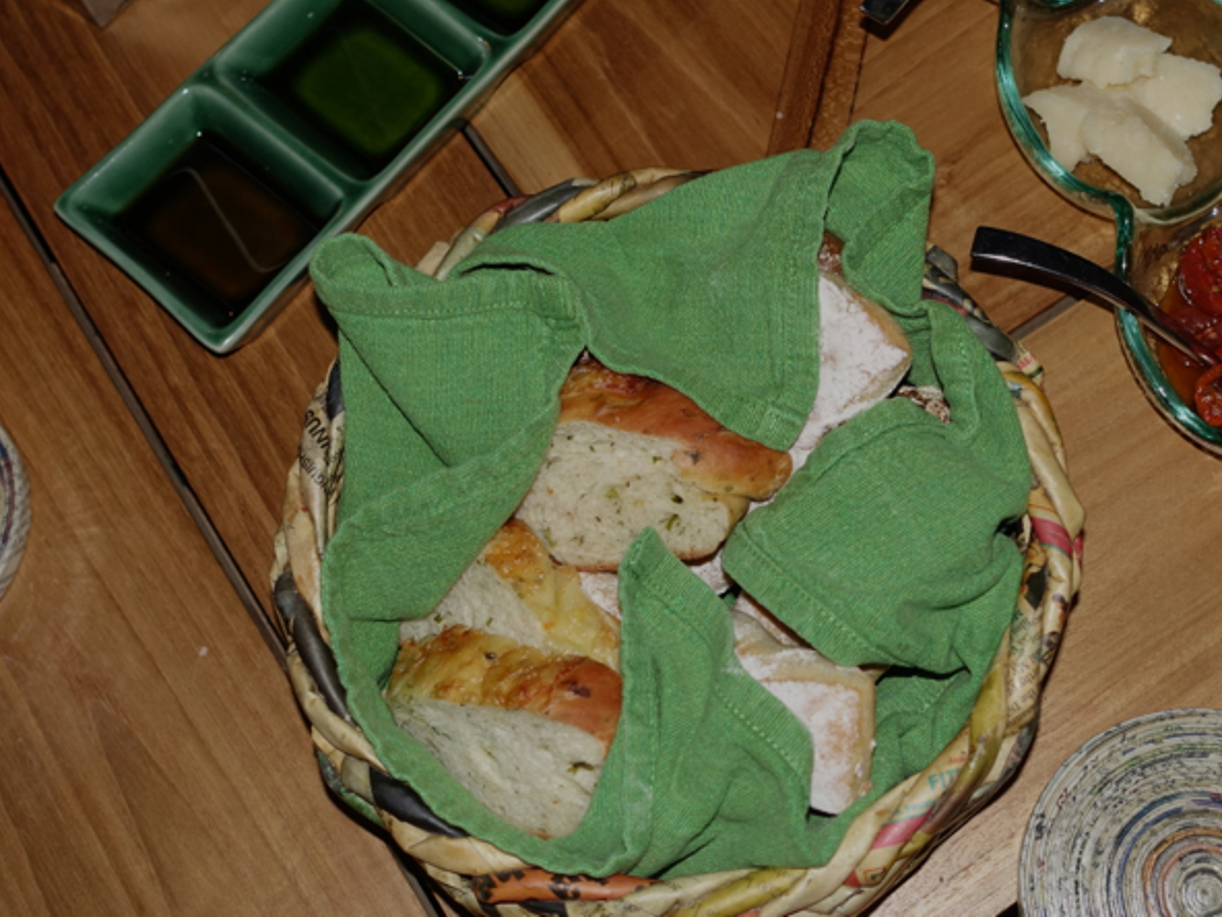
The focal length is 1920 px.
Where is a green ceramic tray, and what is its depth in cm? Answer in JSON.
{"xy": [329, 102], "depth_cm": 61.6}
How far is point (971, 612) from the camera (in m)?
0.487
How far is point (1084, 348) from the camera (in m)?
0.579
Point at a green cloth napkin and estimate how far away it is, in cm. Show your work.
Position in the image: (797, 552)
Edges: (351, 236), (952, 732)
Apparent span = sqrt((952 - 351)^2 + (732 - 236)^2) = 779 px
Physical span ≈ 19.9 cm
Depth = focal length * physical span / apparent span = 1920 * 19.9 / 779 = 49.0 cm
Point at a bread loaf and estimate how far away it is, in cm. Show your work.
Position in the image: (640, 471)
Edges: (537, 473), (789, 469)
Apparent span = sqrt((789 - 537)^2 + (473 - 469)^2) = 252 px
Physical span ≈ 6.6 cm
Depth = focal length * physical span / apparent span = 1920 * 6.6 / 252 = 50.3 cm
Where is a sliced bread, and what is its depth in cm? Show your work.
Position in the image: (510, 721)
Edges: (399, 653), (597, 777)
Apparent span = sqrt((597 - 399)^2 + (777 - 653)^2) = 234 px
Physical span ≈ 5.9 cm
Depth = focal length * physical span / apparent span = 1920 * 5.9 / 234 = 48.4 cm
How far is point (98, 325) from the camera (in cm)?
59.6
